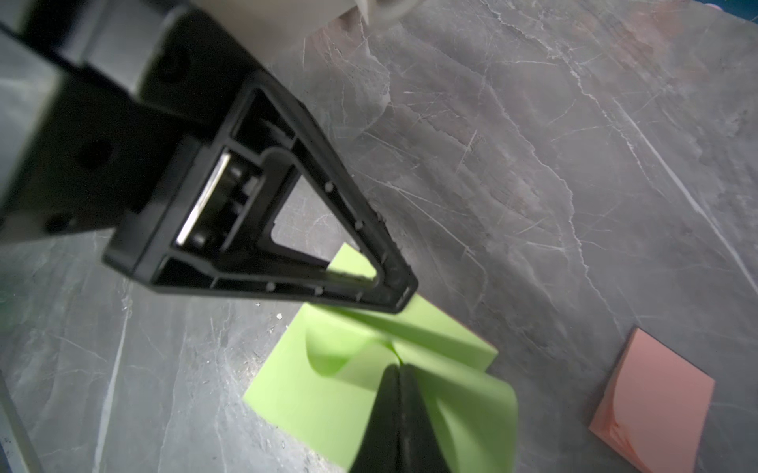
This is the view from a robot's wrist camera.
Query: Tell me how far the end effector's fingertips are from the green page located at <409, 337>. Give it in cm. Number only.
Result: 1.6
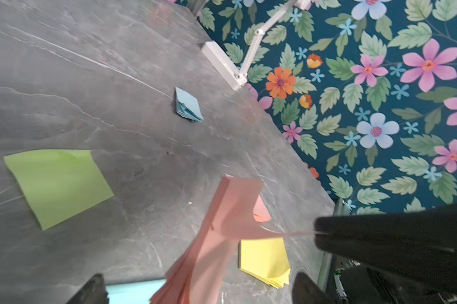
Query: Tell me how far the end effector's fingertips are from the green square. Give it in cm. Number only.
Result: 20.1
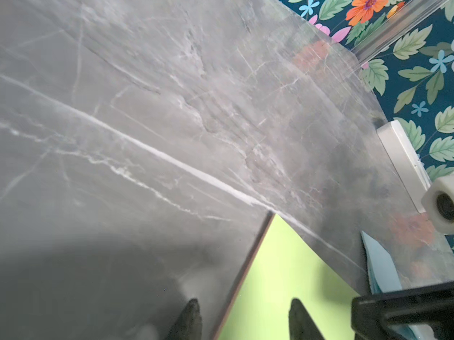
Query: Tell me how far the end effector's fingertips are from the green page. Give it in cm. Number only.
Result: 4.6
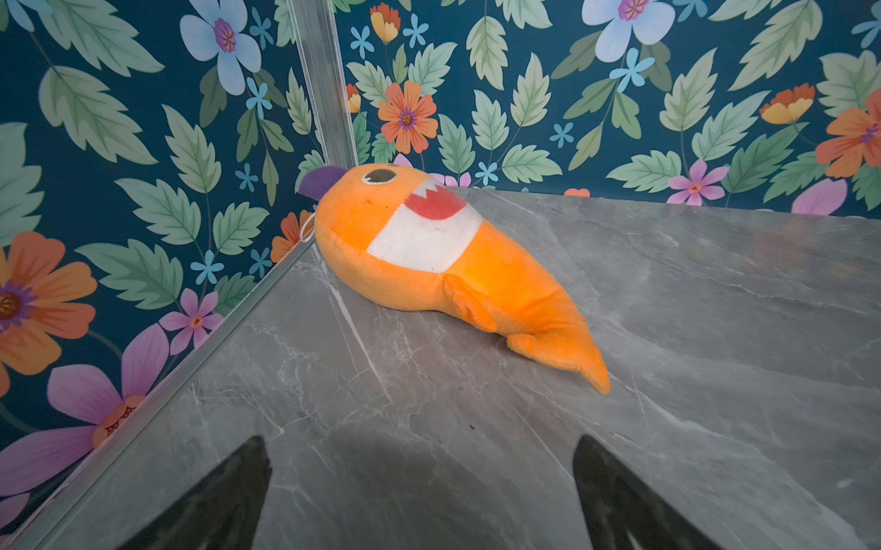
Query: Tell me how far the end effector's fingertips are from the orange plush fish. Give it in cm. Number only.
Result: 12.5
